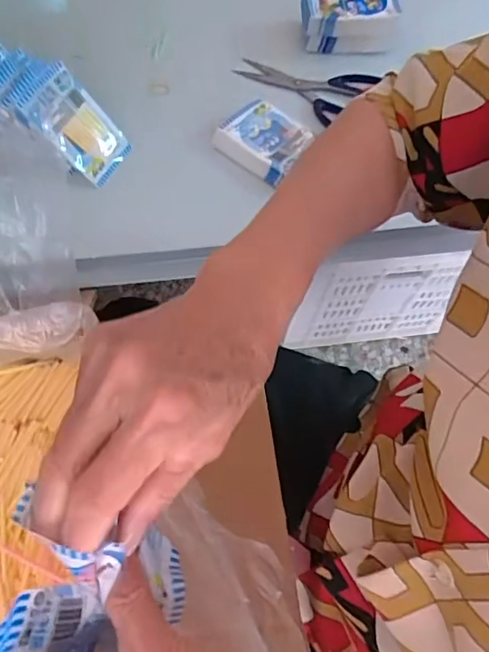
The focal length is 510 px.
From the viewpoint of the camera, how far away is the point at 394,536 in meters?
0.315

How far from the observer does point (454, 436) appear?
256 mm

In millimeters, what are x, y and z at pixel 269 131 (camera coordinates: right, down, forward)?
(25, -208, 558)

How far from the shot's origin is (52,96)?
18.87 inches

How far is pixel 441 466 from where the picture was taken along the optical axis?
10.19 inches

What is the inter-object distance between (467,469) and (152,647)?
0.530ft

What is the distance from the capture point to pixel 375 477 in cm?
33.5

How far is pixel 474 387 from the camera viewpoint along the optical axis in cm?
25.7

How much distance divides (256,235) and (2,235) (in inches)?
9.00

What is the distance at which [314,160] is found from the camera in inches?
12.78

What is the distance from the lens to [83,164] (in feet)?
1.663

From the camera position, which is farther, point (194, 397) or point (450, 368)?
point (450, 368)

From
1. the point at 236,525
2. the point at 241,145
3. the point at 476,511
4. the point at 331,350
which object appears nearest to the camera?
the point at 476,511

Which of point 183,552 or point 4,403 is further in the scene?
point 4,403

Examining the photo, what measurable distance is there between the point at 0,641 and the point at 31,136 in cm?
44.5

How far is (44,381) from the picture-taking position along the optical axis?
453mm

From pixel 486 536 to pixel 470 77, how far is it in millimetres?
233

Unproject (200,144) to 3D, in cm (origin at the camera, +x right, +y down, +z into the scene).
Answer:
(-4.8, -19.3, 54.8)

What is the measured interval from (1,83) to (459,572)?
522 mm

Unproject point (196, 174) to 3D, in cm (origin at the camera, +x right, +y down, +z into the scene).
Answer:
(-5.1, -15.8, 53.9)

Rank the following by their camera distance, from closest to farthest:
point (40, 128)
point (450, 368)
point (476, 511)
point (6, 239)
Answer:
point (476, 511), point (450, 368), point (6, 239), point (40, 128)

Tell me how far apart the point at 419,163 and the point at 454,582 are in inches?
9.10

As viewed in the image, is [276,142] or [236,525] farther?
[276,142]
